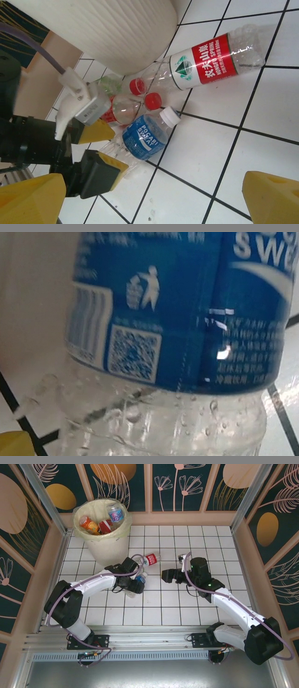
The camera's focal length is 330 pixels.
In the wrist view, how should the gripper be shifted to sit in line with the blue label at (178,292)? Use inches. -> 0.0 inches to the right, then 1.9 inches up
